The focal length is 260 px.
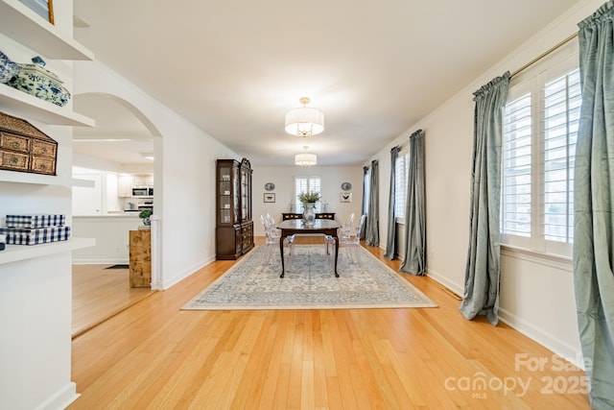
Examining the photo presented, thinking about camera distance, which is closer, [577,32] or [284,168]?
[577,32]

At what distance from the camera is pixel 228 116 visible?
13.0ft

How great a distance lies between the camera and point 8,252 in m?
1.08

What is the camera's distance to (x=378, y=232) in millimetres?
6898

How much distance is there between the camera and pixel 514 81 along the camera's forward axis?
2400 mm

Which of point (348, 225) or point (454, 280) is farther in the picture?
point (348, 225)

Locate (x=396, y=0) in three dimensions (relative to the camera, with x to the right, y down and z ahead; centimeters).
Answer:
(59, -134, 171)

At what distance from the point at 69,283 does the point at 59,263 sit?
16 centimetres

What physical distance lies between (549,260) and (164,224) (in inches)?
165

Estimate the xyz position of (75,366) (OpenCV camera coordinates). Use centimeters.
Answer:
(-167, 116, 187)

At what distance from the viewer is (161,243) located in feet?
11.7

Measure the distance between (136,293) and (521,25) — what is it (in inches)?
191

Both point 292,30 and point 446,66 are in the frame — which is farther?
point 446,66

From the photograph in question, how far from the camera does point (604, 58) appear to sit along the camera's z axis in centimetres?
155

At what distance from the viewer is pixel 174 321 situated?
2.59 metres

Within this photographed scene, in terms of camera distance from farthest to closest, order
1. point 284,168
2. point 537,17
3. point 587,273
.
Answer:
1. point 284,168
2. point 537,17
3. point 587,273

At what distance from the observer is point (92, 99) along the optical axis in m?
3.20

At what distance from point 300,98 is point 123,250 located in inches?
175

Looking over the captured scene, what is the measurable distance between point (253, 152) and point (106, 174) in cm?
451

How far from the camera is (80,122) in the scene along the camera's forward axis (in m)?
1.43

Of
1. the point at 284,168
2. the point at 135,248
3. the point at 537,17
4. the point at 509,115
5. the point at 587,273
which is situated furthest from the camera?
the point at 284,168

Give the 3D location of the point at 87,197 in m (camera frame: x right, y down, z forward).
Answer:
(-6.21, -0.22, 7.35)

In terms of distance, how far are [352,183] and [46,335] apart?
8.65 meters
